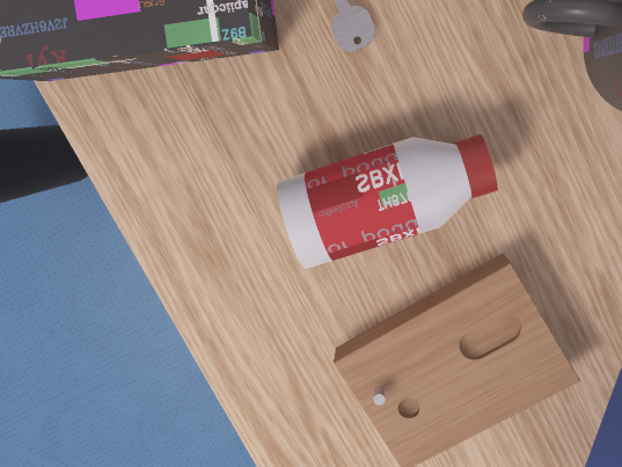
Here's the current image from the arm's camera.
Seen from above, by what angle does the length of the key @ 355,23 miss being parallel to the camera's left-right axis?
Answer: 67°
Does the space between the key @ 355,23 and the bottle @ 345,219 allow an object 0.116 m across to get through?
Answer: Nope
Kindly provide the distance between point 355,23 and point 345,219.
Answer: 0.105 m
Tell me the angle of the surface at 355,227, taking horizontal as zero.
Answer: 19°
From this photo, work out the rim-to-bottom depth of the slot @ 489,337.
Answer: 0.005 m
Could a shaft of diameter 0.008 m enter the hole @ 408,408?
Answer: Yep
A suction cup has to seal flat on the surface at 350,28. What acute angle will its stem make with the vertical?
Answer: 0°
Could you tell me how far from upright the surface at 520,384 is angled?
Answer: 90°
